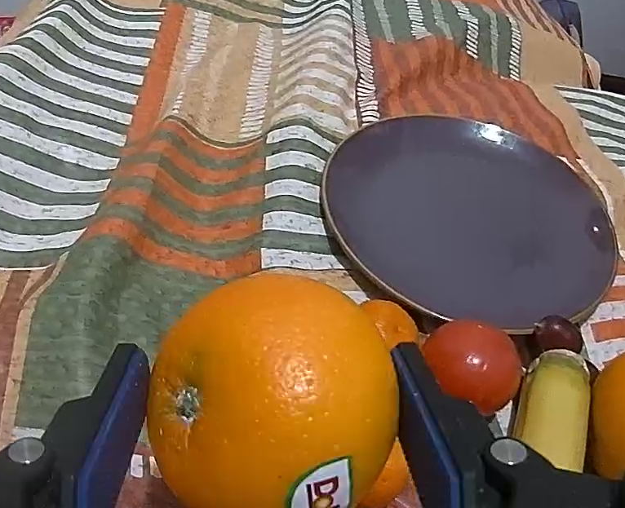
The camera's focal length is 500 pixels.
Measured point to point, the surface at (115, 267) and the surface at (578, 222) are 28.6 centimetres apart.
Out of the surface at (208, 286) and the surface at (493, 356), the one further from the camera is the surface at (208, 286).
In this image, the surface at (65, 142) is behind the surface at (115, 267) by roughly 7.1 centimetres.
The real-world distance between the surface at (50, 183) and the surface at (256, 392) is approximately 25.8 centimetres.
